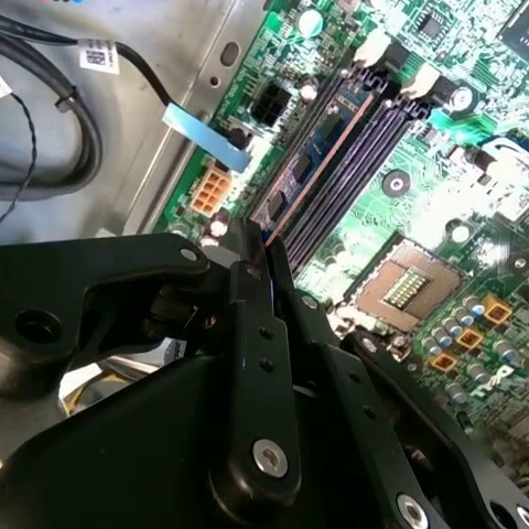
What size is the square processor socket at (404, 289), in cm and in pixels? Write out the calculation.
Physical size ~ 4.1 cm
Edges: (385, 322), (428, 251)
Size in the image = sqrt((428 - 385)**2 + (322 - 251)**2) = 83 px
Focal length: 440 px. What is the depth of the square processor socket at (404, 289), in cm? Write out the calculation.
Depth = focal length * physical size / size in the image = 440 * 4.1 / 83 = 21.7 cm
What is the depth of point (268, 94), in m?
0.156
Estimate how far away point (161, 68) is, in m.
0.174
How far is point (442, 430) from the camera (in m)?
0.094
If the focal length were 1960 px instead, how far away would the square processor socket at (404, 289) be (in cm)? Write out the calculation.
Depth = focal length * physical size / size in the image = 1960 * 4.1 / 83 = 96.8 cm
